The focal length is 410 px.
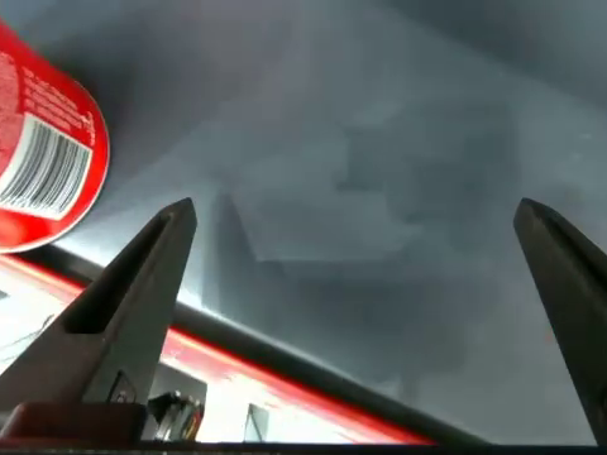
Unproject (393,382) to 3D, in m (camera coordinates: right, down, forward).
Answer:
(0.032, 0.055, 0.147)

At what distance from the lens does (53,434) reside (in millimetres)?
63

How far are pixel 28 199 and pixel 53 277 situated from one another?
0.037 meters

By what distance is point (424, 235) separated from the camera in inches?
6.10

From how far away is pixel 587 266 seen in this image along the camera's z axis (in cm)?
9.4

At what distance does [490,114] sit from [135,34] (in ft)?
0.462

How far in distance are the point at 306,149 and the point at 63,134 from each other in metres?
0.078

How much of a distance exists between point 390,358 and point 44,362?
0.109 meters

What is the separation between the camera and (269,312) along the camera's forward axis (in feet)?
0.485

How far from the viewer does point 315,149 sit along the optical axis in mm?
157

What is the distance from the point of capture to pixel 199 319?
14.7 cm

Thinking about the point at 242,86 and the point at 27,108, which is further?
the point at 242,86

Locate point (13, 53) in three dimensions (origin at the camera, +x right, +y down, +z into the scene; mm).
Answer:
(-72, -44, 107)

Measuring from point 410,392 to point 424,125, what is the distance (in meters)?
0.100

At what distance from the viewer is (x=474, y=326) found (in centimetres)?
15.1

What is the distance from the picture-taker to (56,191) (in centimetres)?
12.8

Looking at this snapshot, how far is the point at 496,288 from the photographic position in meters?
0.154

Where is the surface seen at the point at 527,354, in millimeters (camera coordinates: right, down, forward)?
(84, 48, 151)

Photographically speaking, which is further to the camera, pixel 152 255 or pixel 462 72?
pixel 462 72

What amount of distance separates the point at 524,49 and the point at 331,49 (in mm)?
80
